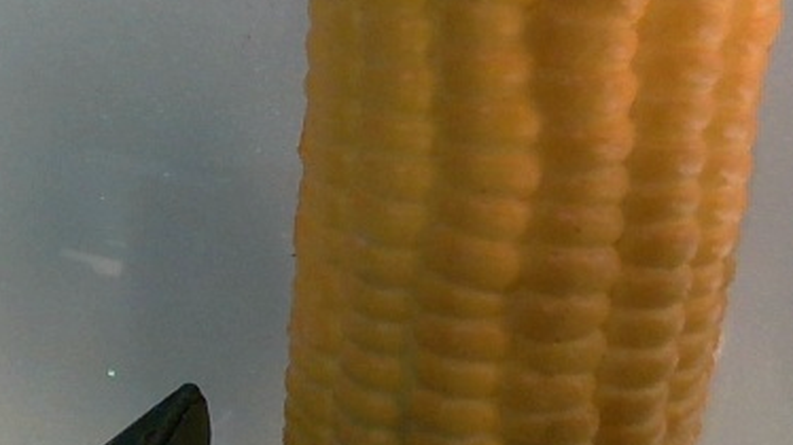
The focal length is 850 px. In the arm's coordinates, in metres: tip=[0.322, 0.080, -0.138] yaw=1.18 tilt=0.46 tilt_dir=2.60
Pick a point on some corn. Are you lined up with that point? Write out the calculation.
Corn: at (529, 200)
Where the gripper would land: (552, 422)
Error right in the picture ≈ -0.006 m
Error up in the picture ≈ 0.027 m
Picture right, in the arm's axes = (cos(yaw), sin(yaw)) = (cos(1.18), sin(1.18)) = (0.381, 0.925)
Picture up, in the arm's axes = (-sin(yaw), cos(yaw)) = (-0.925, 0.381)
Move = error right × picture right + error up × picture up = -0.006 × (0.381, 0.925) + 0.027 × (-0.925, 0.381) = (-0.027, 0.005) m
Goal = tip + move = (0.322, 0.080) + (-0.027, 0.005) = (0.295, 0.085) m
Length of the move = √((-0.027)² + 0.005²) = 0.027 m
Lined up (within 0.02 m)? 0.027 ≥ 0.02, so no
